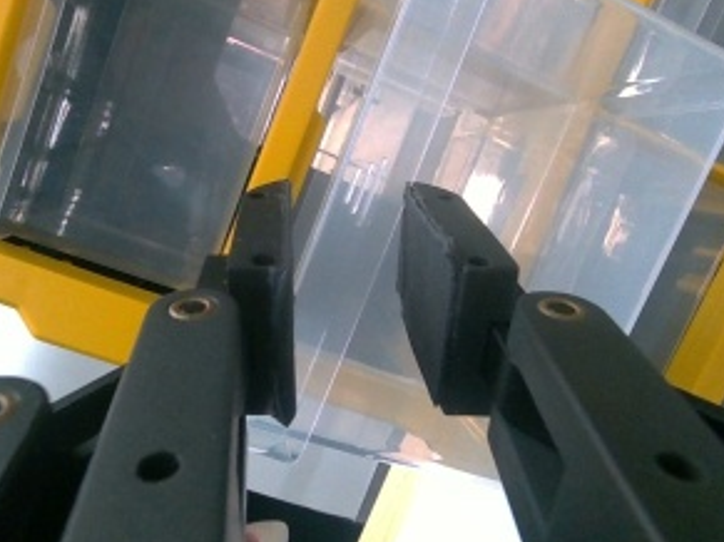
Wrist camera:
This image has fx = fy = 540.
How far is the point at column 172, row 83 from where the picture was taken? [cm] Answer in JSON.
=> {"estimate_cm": 17.6}
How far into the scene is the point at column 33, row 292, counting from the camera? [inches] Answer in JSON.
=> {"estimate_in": 6.4}
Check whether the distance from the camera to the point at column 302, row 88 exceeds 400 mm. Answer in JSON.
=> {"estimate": false}
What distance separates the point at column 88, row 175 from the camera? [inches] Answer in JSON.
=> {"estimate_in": 6.9}
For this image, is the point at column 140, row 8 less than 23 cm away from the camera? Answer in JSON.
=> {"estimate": true}
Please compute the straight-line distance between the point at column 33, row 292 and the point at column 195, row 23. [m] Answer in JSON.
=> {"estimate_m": 0.102}
